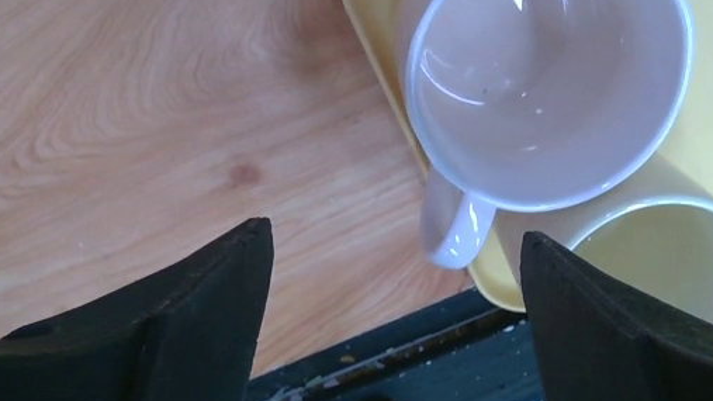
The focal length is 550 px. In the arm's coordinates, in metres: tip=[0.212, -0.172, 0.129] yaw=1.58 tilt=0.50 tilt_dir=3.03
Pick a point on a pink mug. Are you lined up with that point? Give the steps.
Pink mug: pixel (543, 64)
Going straight down, the gripper lands at: (382, 112)
Error right in the picture ≈ 0.072 m
Error up in the picture ≈ 0.026 m
Picture right, in the arm's axes = (cos(yaw), sin(yaw)) = (cos(1.58), sin(1.58)) = (-0.009, 1.000)
Picture up, in the arm's axes = (-sin(yaw), cos(yaw)) = (-1.000, -0.009)
Move = error right × picture right + error up × picture up = 0.072 × (-0.009, 1.000) + 0.026 × (-1.000, -0.009) = (-0.027, 0.072) m
Goal = tip + move = (0.212, -0.172) + (-0.027, 0.072) = (0.185, -0.100) m
Length of the move = √((-0.027)² + 0.072²) = 0.077 m
Lined up (within 0.02 m)? 0.077 ≥ 0.02, so no
